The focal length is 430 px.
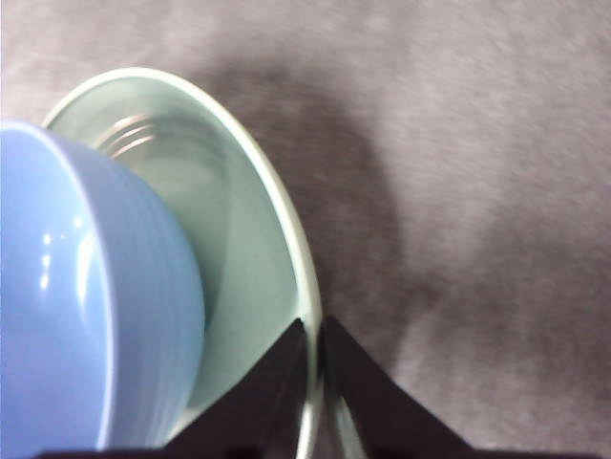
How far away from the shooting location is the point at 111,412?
0.101 m

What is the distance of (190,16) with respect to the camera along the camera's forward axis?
21.7 centimetres

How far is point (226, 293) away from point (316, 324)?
53mm

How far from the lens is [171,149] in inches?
6.55

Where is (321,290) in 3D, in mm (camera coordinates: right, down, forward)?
(3, 22, 155)

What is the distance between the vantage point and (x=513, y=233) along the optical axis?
0.124 metres

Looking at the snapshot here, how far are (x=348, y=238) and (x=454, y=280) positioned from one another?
0.039 metres

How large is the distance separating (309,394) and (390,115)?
9.5cm

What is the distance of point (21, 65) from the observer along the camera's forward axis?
0.315 metres

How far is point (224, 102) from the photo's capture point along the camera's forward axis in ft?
0.642

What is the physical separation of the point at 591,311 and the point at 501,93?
67 millimetres

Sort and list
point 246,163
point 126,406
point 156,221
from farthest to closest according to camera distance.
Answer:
point 246,163 → point 156,221 → point 126,406

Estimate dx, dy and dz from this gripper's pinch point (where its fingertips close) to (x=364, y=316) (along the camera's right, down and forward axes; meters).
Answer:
(0.016, 0.000, 0.022)

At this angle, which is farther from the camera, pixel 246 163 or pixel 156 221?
pixel 246 163

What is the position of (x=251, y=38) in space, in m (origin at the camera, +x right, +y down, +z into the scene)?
(-0.027, -0.084, 0.192)

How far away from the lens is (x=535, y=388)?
11.7 cm

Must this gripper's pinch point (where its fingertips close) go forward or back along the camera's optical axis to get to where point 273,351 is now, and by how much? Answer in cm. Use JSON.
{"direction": "back", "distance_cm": 2.4}

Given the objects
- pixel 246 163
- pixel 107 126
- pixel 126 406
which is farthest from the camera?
pixel 107 126

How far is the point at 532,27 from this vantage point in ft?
0.424

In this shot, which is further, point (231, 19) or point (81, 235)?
point (231, 19)

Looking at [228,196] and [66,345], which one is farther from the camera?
[66,345]

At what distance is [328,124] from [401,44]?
3.7 centimetres

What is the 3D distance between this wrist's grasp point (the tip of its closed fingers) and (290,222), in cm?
3.2

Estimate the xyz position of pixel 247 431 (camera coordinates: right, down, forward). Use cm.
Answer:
(-1.1, 3.3, 7.0)

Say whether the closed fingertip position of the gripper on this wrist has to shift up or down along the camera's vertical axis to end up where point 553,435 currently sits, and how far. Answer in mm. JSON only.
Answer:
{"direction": "down", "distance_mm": 25}

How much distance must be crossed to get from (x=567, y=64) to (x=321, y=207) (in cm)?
8.8

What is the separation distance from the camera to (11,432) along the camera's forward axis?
167 millimetres
